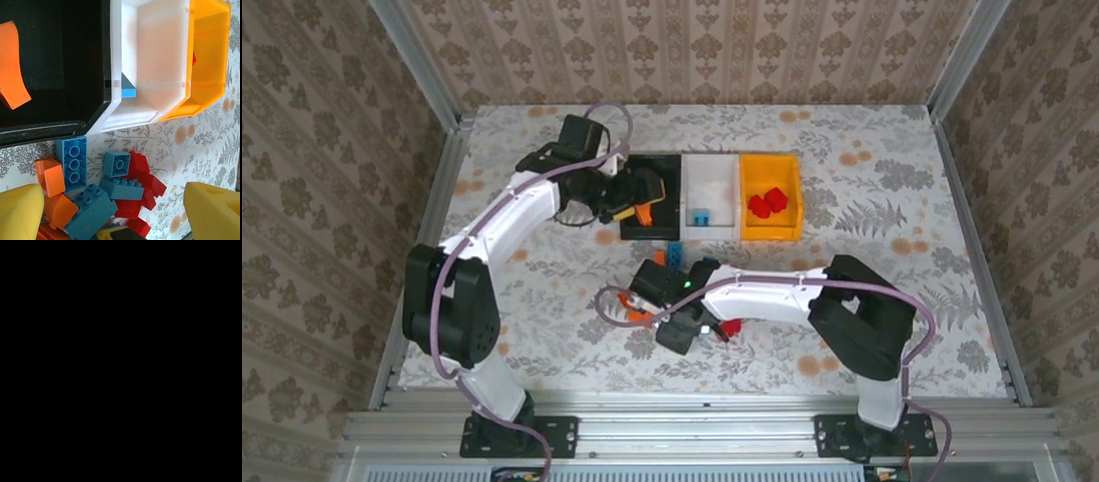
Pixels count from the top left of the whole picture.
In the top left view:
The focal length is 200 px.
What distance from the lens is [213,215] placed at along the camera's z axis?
70 millimetres

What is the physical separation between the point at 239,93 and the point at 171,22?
0.45 meters

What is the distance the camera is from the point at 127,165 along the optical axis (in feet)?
0.92

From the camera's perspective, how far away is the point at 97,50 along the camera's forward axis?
16.9 centimetres

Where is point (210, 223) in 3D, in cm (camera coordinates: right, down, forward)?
(3.3, 3.8, 7.2)

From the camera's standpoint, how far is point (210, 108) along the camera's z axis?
0.48m

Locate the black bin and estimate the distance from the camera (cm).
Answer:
(49, 75), 21.1 cm

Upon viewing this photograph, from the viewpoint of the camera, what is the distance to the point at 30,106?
0.661 feet

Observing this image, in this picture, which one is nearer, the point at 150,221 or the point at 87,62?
the point at 87,62

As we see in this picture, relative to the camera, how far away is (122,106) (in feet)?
0.94

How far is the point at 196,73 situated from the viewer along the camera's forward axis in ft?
1.16

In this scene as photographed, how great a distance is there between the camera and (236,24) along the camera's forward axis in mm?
515

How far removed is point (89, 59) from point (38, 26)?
0.07m

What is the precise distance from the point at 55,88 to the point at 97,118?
6.6 cm

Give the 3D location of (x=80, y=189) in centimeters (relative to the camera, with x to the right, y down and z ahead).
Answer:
(-5.3, 9.4, 25.9)

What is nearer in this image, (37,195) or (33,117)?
(37,195)

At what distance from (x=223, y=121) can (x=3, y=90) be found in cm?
53.4

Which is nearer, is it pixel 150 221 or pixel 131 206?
pixel 131 206
